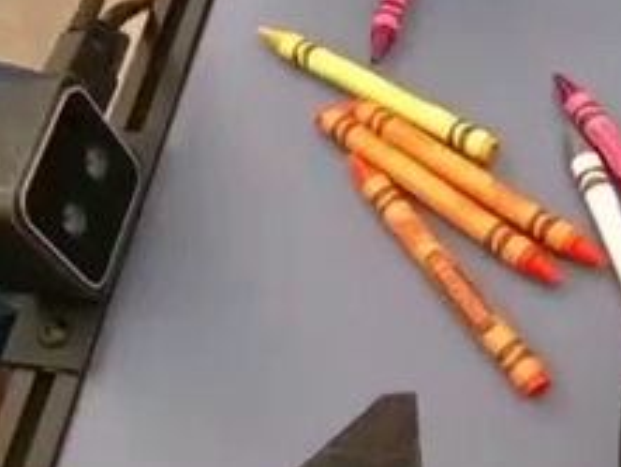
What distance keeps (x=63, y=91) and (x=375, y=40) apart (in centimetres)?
10.1

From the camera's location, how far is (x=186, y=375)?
0.26 metres

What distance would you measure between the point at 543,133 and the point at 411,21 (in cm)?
6.3

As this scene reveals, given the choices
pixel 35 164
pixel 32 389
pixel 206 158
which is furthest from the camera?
pixel 206 158

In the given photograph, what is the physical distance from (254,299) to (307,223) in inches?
1.11

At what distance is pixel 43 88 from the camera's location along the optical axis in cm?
24.7

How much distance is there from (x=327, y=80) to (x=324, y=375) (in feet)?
0.33

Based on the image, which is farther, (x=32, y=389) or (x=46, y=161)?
(x=32, y=389)

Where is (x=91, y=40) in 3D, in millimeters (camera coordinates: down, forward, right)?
(-55, 279, -61)

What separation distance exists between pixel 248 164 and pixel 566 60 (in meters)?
0.11

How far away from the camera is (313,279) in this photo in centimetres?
26.8

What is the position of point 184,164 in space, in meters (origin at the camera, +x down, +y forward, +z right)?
(-0.021, 0.298, -0.038)

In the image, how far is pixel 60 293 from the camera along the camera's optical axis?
261 millimetres

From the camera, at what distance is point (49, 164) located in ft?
0.79

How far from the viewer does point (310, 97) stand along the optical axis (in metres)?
0.30

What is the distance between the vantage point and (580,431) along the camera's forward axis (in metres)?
0.23

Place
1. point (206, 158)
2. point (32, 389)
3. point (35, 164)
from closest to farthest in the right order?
point (35, 164), point (32, 389), point (206, 158)

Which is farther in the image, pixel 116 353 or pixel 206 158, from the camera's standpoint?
pixel 206 158

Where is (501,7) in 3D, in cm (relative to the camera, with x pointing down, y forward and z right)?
(-7.5, 30.5, 6.4)

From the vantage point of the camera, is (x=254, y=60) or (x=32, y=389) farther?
(x=254, y=60)

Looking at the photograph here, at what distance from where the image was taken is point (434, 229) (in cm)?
26.8

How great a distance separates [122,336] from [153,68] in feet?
0.32

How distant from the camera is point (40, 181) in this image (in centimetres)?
23.8
